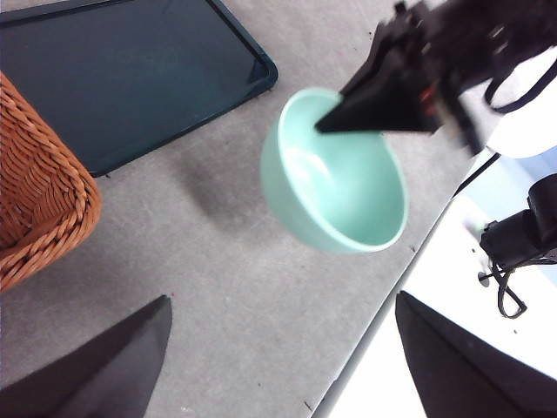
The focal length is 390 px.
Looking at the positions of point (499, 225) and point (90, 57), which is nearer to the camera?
point (90, 57)

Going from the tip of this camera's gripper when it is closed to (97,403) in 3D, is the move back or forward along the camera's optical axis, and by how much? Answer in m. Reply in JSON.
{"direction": "back", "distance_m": 0.040}

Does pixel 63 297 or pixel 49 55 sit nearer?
pixel 63 297

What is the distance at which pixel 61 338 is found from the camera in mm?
262

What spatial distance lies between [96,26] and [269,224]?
0.25 m

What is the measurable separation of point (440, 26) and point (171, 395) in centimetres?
31.0

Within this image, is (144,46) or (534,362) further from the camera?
(534,362)

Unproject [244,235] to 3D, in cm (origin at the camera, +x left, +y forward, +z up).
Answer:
(3.7, 36.0, -2.4)

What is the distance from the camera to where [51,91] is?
0.33m

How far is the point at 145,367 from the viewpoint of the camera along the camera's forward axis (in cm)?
10.4

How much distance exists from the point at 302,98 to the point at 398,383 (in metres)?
0.27

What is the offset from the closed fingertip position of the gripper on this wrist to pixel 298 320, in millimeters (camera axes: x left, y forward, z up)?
(-10, 226, -68)

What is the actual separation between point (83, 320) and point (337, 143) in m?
0.23

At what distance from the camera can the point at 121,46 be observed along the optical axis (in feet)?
1.25

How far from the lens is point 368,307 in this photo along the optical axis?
0.39 metres

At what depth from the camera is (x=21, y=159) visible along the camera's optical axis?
0.26 meters

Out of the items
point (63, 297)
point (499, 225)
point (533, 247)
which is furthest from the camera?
point (499, 225)

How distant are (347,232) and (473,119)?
11.8 cm

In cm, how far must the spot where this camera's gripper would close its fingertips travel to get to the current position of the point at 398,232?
17.2

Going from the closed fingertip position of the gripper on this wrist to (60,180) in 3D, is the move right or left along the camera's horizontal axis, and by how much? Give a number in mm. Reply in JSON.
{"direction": "left", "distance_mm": 142}

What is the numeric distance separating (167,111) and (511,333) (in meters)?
0.46

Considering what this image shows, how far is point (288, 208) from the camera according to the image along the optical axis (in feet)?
0.83

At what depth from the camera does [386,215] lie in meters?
0.30

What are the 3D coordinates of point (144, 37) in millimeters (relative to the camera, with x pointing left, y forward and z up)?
(141, 399, 172)

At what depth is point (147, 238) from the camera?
317 mm

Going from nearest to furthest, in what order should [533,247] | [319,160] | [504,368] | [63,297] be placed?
[504,368], [63,297], [319,160], [533,247]

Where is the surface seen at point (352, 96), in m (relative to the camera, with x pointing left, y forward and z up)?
(-0.051, 0.301, 0.086)
